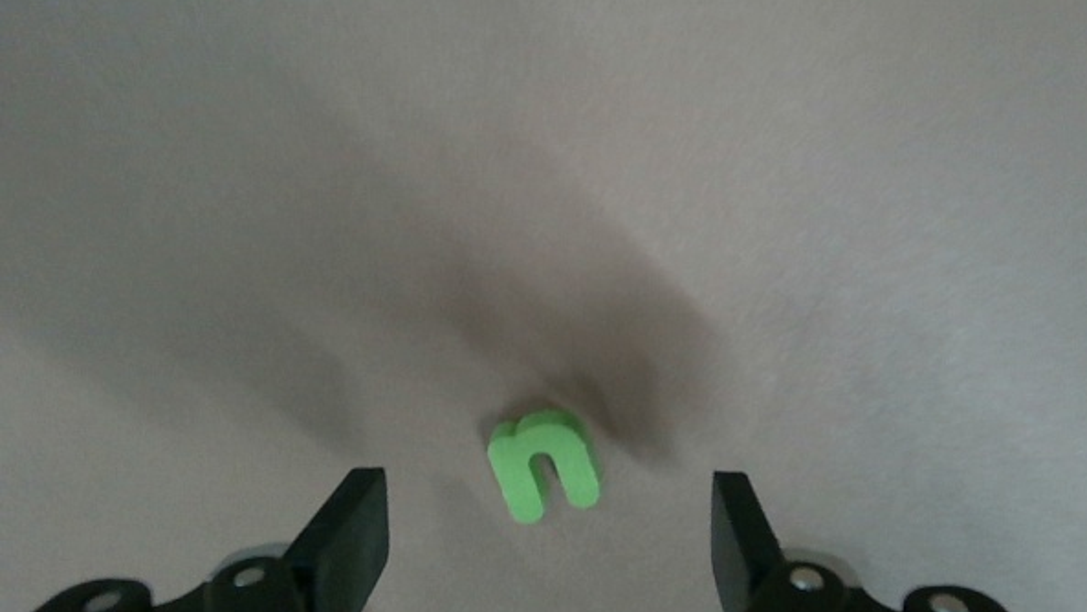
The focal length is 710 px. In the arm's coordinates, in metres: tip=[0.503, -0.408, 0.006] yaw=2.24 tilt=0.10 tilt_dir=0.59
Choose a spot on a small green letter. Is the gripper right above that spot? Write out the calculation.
Small green letter: pixel (552, 431)
Where the gripper would land: (550, 499)
Offset right in the image ~ 0.001 m
Offset up in the image ~ 0.019 m
Image right, in the arm's axes = (cos(yaw), sin(yaw)) = (cos(2.24), sin(2.24)) = (-0.620, 0.784)
Image up, in the arm's axes = (-sin(yaw), cos(yaw)) = (-0.784, -0.620)
Move = offset right * image right + offset up * image up = 0.001 * (-0.620, 0.784) + 0.019 * (-0.784, -0.620) = (-0.016, -0.011) m
Goal = tip + move = (0.503, -0.408) + (-0.016, -0.011) = (0.487, -0.419) m
Distance to move = sqrt((-0.016)**2 + (-0.011)**2) = 0.019 m
Lined up (within 0.02 m)? 0.019 < 0.02, so yes
